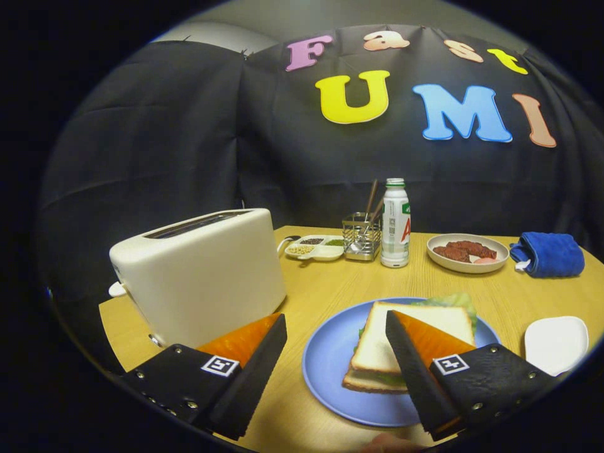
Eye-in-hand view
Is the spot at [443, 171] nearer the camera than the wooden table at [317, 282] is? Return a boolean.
false
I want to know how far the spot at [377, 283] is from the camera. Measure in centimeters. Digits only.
35.1
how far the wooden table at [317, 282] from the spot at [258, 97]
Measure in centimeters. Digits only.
101.3
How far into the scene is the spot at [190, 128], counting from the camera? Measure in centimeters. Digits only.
72.8
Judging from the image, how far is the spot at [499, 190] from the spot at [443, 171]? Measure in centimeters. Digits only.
23.1
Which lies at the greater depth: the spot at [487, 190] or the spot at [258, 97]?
spot at [258, 97]
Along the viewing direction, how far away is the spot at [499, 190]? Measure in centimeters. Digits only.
44.5
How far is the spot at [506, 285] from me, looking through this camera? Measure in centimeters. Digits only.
21.8
